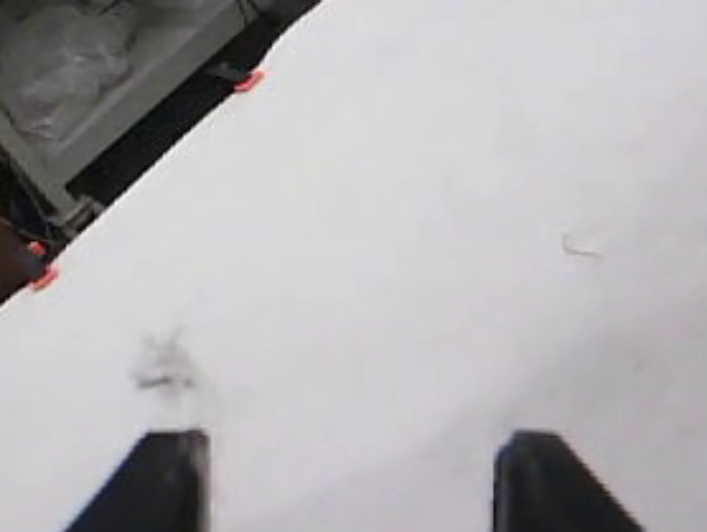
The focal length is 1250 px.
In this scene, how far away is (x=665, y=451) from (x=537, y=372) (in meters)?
0.074

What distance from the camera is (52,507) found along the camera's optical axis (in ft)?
1.989

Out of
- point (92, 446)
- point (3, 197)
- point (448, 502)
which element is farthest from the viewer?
point (3, 197)

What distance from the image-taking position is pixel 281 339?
0.606 m

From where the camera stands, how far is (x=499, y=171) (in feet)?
2.004

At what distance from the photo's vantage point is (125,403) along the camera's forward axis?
0.640 metres

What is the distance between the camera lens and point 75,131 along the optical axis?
2475 millimetres

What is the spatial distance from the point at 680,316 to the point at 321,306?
193 mm

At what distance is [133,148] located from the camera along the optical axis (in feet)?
8.651

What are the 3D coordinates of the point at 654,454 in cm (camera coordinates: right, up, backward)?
(10.3, -6.4, -43.0)

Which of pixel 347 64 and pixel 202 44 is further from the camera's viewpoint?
pixel 202 44

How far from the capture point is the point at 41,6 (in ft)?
8.583

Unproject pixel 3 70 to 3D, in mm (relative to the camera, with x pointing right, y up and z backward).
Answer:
(-711, 399, -2518)

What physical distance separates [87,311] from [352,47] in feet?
0.799

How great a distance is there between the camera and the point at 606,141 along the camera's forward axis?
58.0 centimetres

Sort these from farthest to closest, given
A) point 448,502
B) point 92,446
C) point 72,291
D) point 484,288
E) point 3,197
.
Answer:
1. point 3,197
2. point 72,291
3. point 92,446
4. point 484,288
5. point 448,502

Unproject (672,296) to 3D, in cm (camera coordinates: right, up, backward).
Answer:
(12.3, -1.2, -48.2)

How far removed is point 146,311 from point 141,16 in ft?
6.879

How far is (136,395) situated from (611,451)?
0.921 ft

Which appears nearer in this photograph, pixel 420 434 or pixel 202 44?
pixel 420 434

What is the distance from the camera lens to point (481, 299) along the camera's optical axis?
0.545m

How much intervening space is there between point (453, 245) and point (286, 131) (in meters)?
0.221

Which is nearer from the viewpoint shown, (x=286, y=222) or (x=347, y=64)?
(x=286, y=222)
